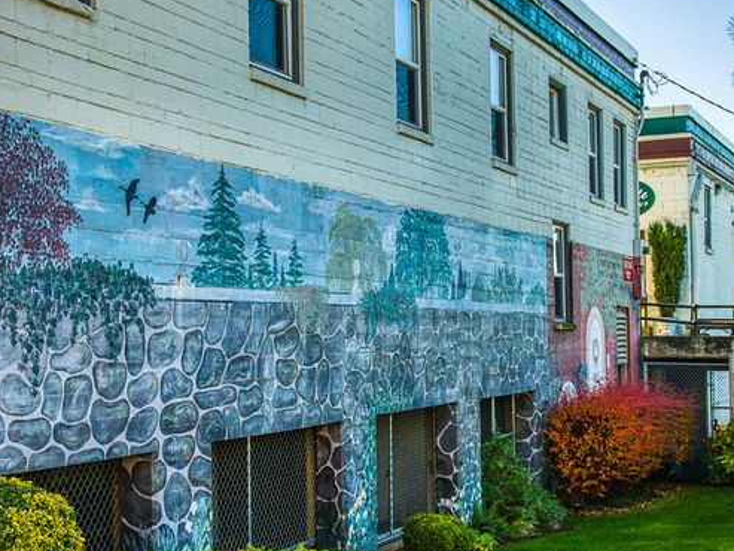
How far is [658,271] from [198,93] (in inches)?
938

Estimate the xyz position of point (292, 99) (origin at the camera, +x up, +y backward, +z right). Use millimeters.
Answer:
(1797, -11551, -758)

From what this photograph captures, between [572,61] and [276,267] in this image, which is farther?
[572,61]

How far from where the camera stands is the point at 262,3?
11495 mm

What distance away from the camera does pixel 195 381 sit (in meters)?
9.85

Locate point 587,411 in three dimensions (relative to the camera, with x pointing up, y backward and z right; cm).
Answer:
(-232, -1909, 376)

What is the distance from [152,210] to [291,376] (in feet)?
8.78

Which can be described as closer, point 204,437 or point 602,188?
point 204,437

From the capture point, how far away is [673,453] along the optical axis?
22.2 meters

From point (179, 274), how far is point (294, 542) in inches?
148

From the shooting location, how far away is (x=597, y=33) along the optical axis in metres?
22.3

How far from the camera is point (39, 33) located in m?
8.32

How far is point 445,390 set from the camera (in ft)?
49.7

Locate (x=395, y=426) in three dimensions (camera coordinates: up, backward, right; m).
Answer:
(-1.94, -14.40, 0.36)

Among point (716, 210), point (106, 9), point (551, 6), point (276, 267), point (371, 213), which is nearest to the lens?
point (106, 9)

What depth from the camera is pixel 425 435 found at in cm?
1537

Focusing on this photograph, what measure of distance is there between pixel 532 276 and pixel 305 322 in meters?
7.39

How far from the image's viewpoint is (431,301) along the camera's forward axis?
48.3 ft

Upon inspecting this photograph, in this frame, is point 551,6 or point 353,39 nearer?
point 353,39

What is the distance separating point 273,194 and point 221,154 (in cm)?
92

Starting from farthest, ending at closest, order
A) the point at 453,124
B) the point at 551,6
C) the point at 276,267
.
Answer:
the point at 551,6 → the point at 453,124 → the point at 276,267

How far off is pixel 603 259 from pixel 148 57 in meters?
14.2

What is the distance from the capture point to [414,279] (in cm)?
1421
